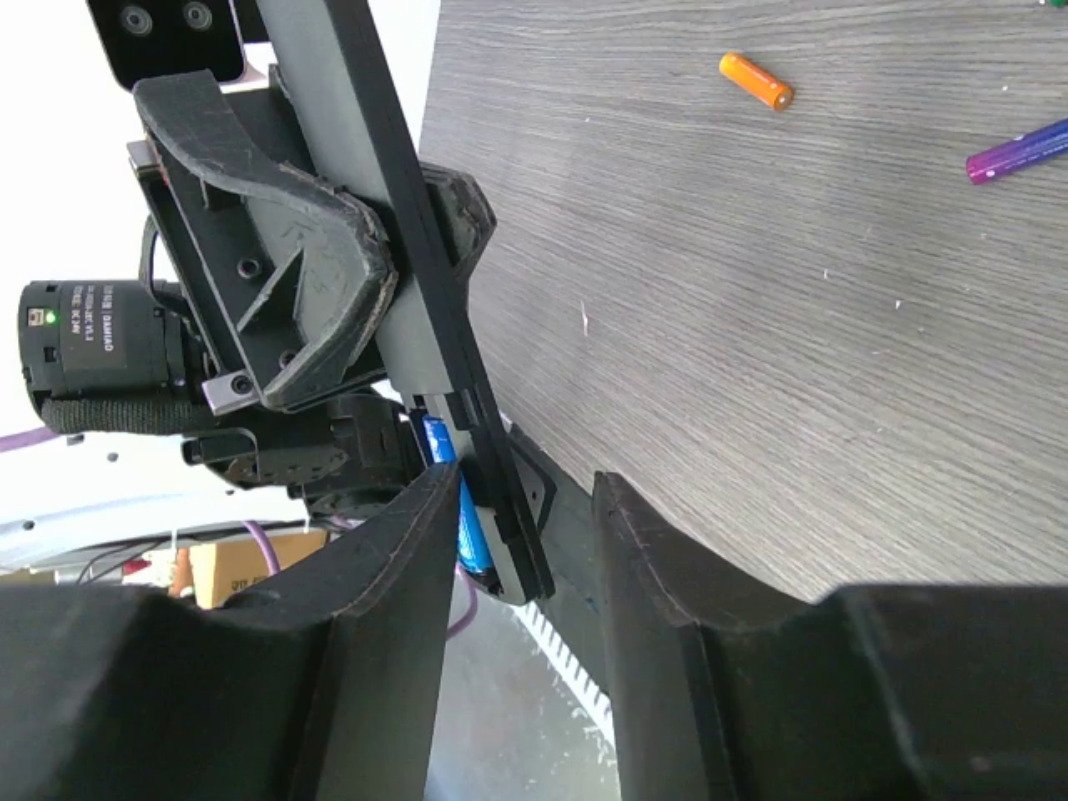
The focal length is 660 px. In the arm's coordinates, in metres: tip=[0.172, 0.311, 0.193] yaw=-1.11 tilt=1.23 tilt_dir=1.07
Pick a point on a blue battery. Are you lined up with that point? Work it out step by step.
Blue battery: pixel (474, 538)
Going straight down, the gripper lands at: (524, 478)
Gap right in the picture ≈ -0.013 m
Gap up in the picture ≈ -0.015 m
Picture right, in the arm's axes = (cos(yaw), sin(yaw)) = (cos(-1.11), sin(-1.11)) = (0.445, -0.896)
Picture up, in the arm's axes = (-sin(yaw), cos(yaw)) = (0.896, 0.445)
Move = gap right × picture right + gap up × picture up = -0.013 × (0.445, -0.896) + (-0.015) × (0.896, 0.445) = (-0.019, 0.005) m
Target = tip + move = (0.172, 0.311) + (-0.019, 0.005) = (0.153, 0.316) m
Distance to move = √((-0.019)² + 0.005²) = 0.01965 m
Lined up (within 0.02 m)? 0.01965 < 0.02, so yes
